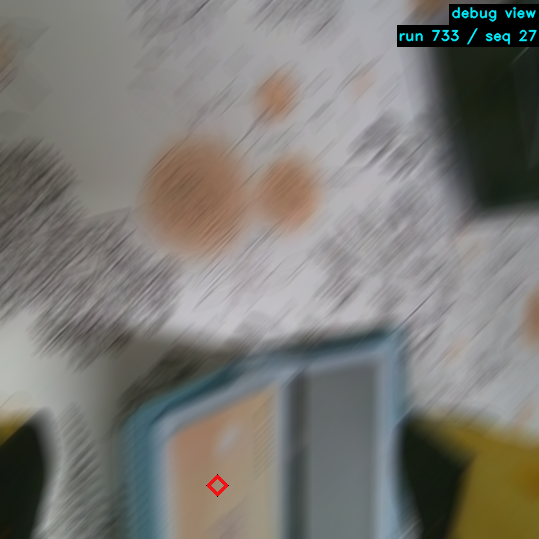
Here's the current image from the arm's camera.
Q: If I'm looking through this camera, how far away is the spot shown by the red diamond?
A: About 6 inches.
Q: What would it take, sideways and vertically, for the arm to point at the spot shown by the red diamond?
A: Left by 0 inches / down by 2 inches.
